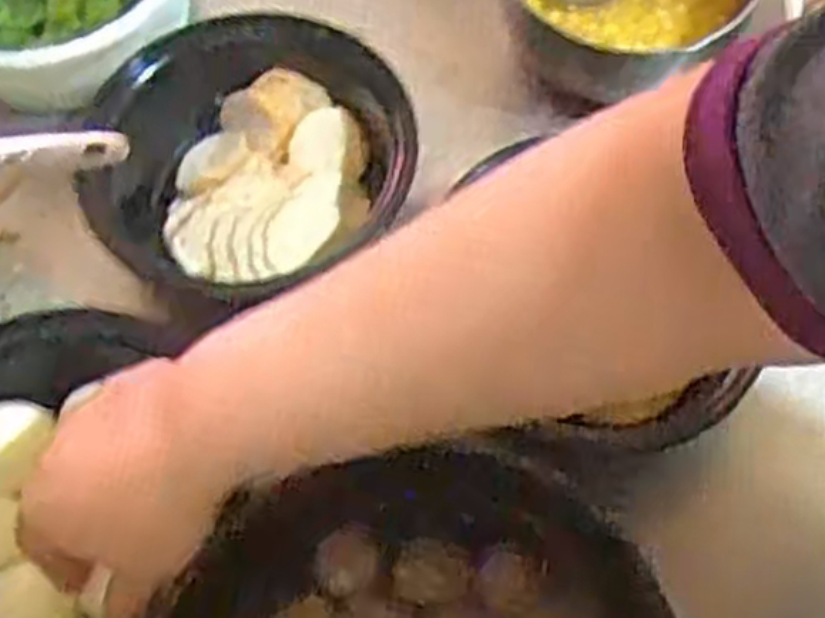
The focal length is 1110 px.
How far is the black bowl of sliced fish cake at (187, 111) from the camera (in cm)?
59.5
